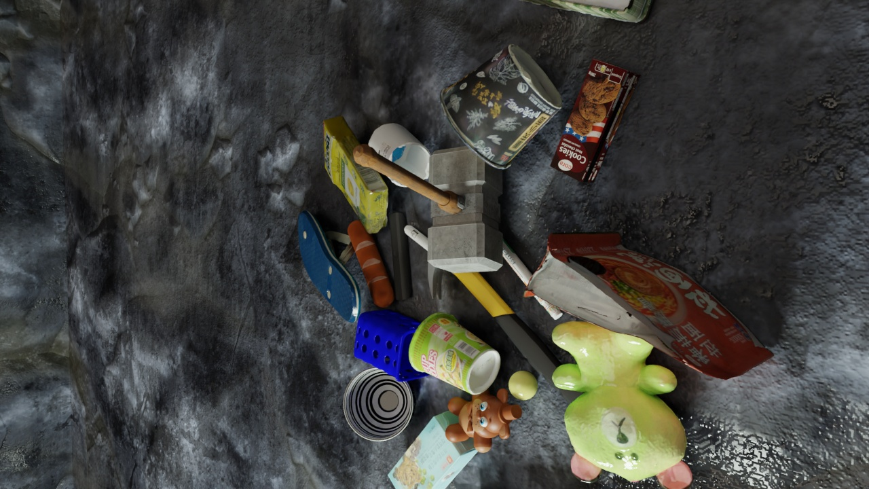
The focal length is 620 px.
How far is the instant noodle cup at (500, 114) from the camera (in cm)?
81.7
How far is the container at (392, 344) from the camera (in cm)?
101.7
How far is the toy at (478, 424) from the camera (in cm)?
89.3
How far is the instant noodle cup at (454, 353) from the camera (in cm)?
91.0
